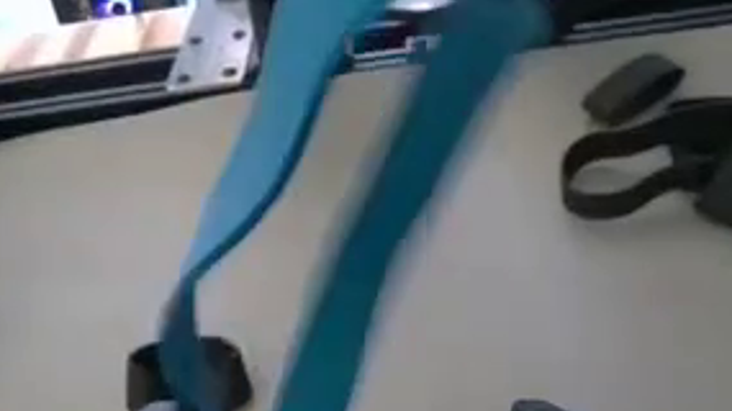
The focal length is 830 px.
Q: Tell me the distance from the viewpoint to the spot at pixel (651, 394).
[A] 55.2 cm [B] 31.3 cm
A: [B] 31.3 cm
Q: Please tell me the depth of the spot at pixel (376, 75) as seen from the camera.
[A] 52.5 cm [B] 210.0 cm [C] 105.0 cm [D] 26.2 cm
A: [A] 52.5 cm
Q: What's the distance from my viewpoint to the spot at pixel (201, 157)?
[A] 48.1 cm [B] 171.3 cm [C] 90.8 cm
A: [A] 48.1 cm
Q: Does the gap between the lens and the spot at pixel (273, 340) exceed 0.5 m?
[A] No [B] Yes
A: [A] No
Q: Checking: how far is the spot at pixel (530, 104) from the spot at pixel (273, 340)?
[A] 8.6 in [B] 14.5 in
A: [A] 8.6 in
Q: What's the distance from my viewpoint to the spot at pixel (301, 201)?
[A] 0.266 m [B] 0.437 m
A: [B] 0.437 m
